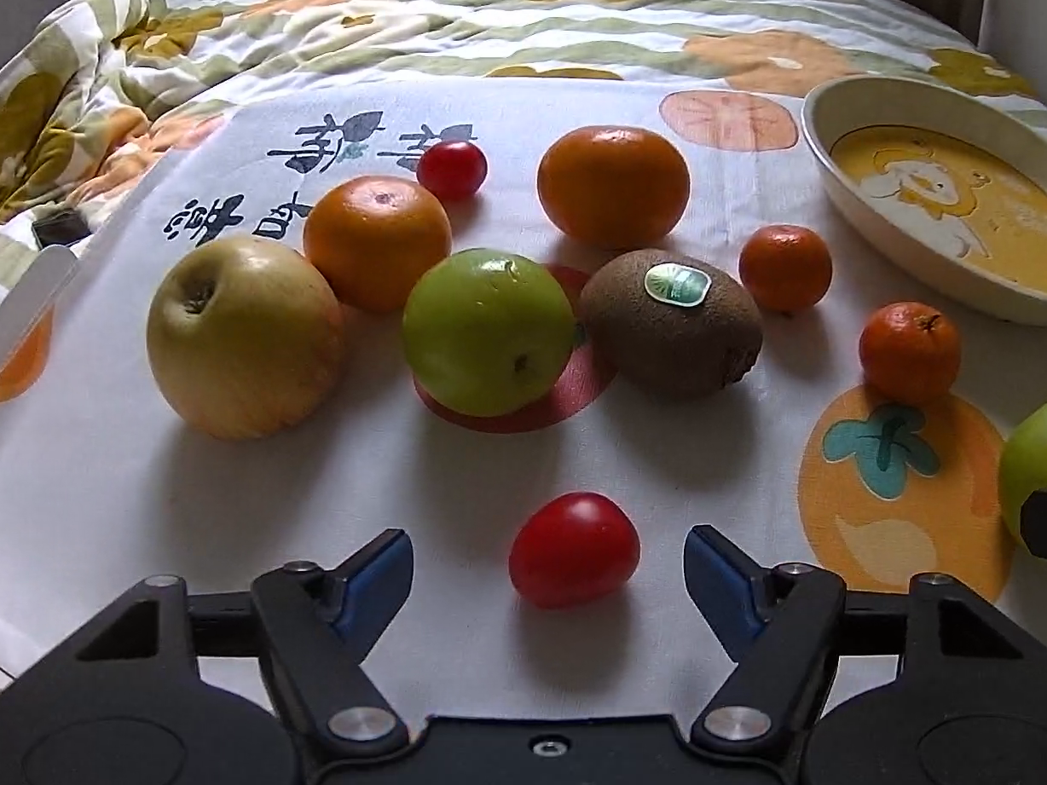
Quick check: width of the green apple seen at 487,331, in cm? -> Approximately 5.3 cm.
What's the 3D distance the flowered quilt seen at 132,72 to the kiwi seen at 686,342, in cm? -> Approximately 111.9 cm.
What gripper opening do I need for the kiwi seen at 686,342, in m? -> Approximately 0.061 m.
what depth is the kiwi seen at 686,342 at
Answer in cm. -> Its depth is about 19.2 cm.
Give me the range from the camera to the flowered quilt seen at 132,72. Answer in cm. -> Close to 81.2 cm.
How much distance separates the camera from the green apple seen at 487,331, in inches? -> 7.3 in or so.
